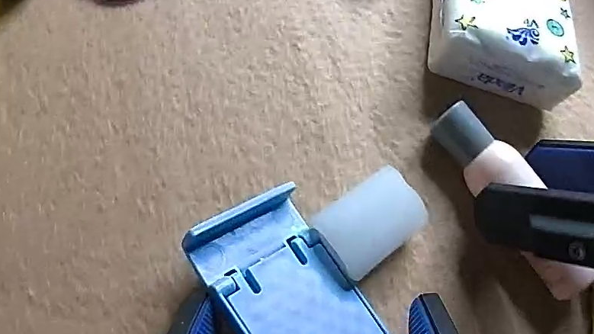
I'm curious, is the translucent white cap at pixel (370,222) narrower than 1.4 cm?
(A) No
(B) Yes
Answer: A
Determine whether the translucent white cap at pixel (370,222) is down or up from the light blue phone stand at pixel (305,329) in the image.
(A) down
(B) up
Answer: B
